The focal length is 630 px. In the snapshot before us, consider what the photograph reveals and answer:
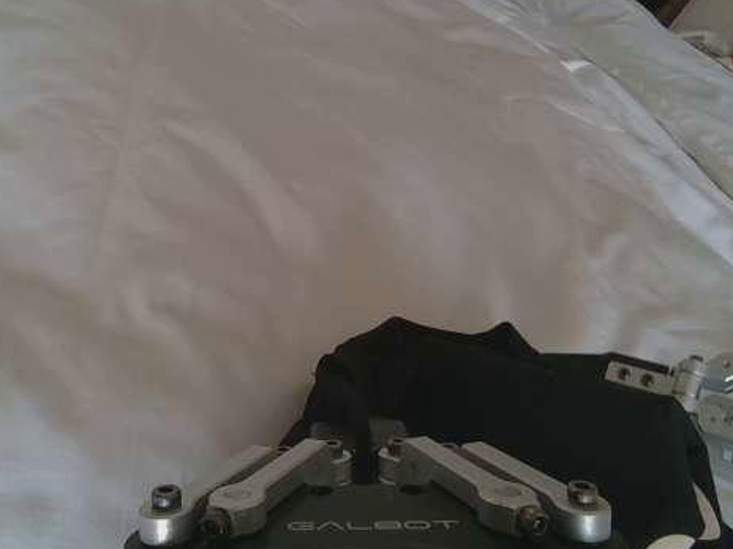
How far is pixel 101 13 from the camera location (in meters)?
0.402

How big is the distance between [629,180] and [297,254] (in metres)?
0.506

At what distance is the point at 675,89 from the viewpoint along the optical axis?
105.8 centimetres

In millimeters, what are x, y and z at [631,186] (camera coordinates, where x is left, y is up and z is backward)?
(-280, 93, -685)

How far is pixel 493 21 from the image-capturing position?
3.548 ft

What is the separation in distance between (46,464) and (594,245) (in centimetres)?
46.4

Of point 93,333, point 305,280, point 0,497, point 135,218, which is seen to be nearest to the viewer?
point 0,497

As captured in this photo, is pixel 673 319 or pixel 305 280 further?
pixel 673 319

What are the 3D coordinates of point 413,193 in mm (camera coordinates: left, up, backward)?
(-31, 56, -434)

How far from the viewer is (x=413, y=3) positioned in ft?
2.838

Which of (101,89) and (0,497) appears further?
(101,89)

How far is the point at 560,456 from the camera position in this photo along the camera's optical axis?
22.6cm

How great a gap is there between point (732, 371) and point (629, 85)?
3.213ft

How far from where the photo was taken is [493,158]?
22.02 inches

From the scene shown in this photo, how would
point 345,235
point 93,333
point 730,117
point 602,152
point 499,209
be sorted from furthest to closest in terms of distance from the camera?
point 730,117, point 602,152, point 499,209, point 345,235, point 93,333

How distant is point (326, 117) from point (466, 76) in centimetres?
31.9

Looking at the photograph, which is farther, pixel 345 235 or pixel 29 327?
pixel 345 235

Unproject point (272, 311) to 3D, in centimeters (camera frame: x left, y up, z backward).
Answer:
(4.3, -1.7, -28.0)

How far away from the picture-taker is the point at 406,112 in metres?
0.544

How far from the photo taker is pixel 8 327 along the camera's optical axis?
201 millimetres

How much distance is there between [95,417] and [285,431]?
73mm

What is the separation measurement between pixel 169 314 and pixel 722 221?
0.675 meters

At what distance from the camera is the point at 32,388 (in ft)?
0.610
